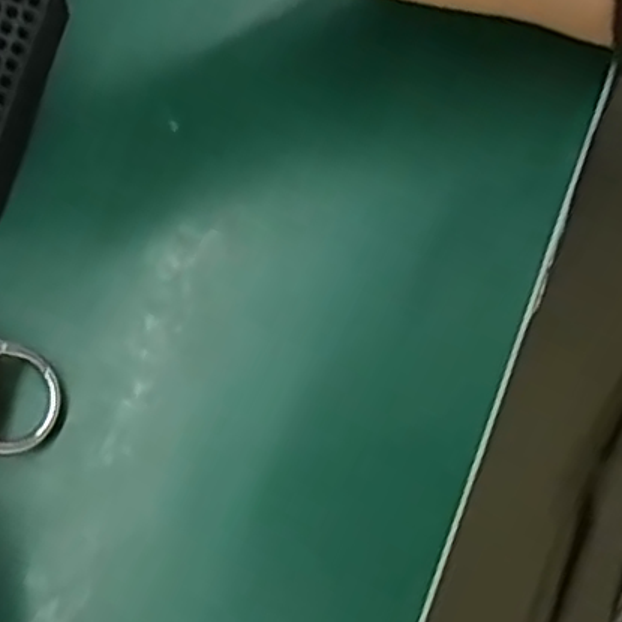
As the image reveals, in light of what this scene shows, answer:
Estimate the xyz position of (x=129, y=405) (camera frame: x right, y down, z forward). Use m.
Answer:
(-0.058, 0.030, 0.259)

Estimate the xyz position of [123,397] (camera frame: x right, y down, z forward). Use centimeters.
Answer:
(-6.0, 2.8, 25.9)

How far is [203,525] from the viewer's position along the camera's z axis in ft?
0.95

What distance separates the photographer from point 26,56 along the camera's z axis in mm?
261

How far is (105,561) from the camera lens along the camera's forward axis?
25.8cm

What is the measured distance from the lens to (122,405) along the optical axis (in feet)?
0.85

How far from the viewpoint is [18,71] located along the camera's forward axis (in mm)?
260

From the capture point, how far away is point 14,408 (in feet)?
0.84

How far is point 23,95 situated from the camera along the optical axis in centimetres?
26.2

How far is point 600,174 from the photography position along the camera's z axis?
1.749 ft

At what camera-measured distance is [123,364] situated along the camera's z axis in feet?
0.86

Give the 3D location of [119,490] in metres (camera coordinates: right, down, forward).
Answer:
(-0.062, 0.058, 0.260)
